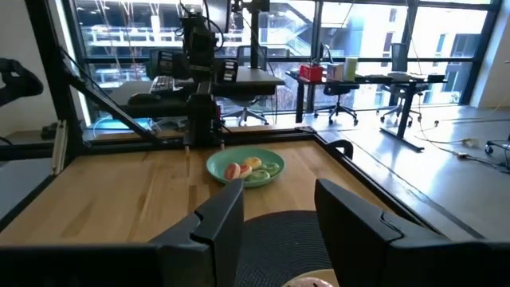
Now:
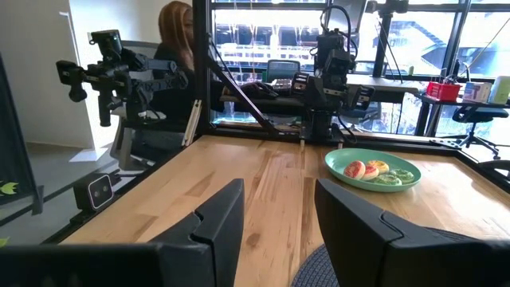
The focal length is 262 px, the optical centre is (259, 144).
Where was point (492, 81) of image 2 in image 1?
[344, 62]
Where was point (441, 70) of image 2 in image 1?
[311, 51]
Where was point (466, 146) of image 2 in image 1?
[336, 114]
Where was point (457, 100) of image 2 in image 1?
[322, 79]
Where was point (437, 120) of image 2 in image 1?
[312, 95]
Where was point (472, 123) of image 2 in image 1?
[337, 95]
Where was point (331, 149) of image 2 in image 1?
[214, 151]
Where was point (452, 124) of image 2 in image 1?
[324, 97]
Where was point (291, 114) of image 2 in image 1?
[177, 115]
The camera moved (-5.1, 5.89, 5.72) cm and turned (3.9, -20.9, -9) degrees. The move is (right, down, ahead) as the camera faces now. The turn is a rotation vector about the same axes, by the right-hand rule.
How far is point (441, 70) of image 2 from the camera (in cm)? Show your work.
In image 1: (311, 51)
Lens distortion: small
Corrected for the turn = (311, 51) rotated by (-3.9, 20.9, 9) degrees = (436, 76)
Disparity in y = 76 - 70 = 6 px, too small to triangulate
Depth ≈ 329.3 cm
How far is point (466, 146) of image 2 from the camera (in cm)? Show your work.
In image 1: (336, 114)
Lens distortion: small
Corrected for the turn = (336, 114) rotated by (-3.9, 20.9, 9) degrees = (461, 151)
Disparity in x = 461 - 466 = -5 px, too small to triangulate
Depth ≈ 310.5 cm
